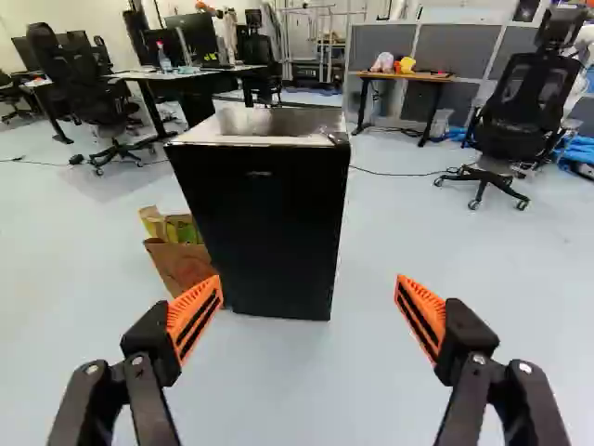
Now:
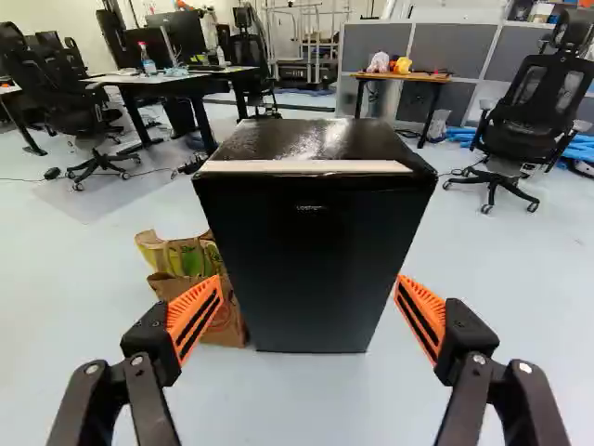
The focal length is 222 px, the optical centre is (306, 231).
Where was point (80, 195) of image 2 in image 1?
[99, 179]
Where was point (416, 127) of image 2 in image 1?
[419, 127]
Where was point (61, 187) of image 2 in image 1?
[84, 171]
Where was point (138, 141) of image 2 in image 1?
[155, 134]
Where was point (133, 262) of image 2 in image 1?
[139, 236]
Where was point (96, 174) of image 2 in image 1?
[114, 161]
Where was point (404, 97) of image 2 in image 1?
[408, 96]
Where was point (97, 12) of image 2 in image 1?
[124, 13]
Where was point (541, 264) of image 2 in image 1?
[518, 257]
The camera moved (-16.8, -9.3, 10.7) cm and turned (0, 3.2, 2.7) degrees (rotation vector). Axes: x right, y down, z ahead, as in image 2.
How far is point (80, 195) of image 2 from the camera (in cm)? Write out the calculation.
In image 1: (99, 179)
Lens distortion: small
Without the rotation = (99, 179) rotated by (0, -3.2, -2.7) degrees = (72, 187)
Disparity in x = 72 − 80 = -8 px, too small to triangulate
Depth by eye ≈ 192.7 cm
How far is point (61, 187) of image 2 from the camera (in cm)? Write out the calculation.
In image 1: (84, 171)
Lens distortion: too large to triangulate
Depth by eye ≈ 204.7 cm
